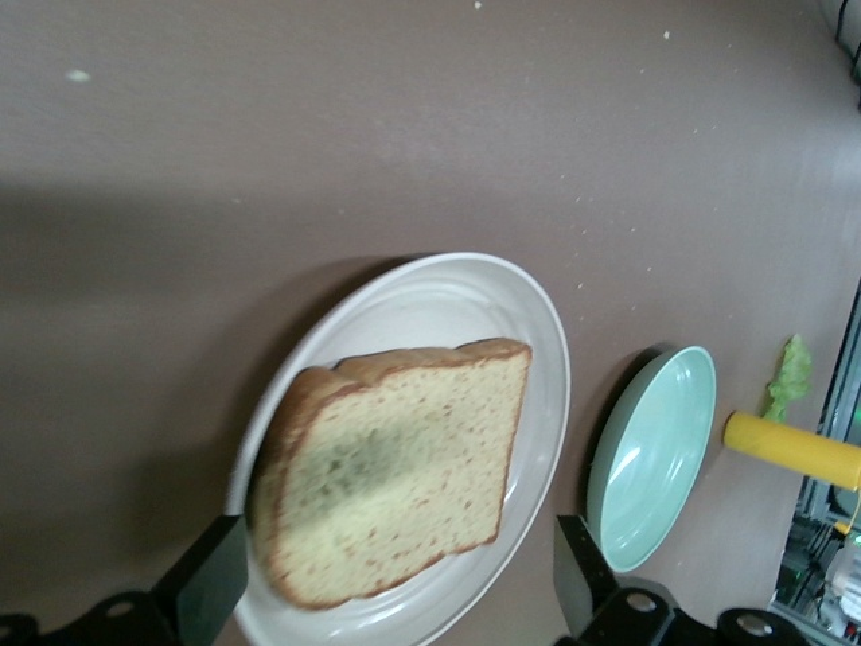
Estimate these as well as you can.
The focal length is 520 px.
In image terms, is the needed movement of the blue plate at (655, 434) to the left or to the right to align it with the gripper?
Left.
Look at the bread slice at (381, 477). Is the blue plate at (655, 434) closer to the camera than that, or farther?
Farther.
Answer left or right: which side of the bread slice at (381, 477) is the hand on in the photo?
Right.
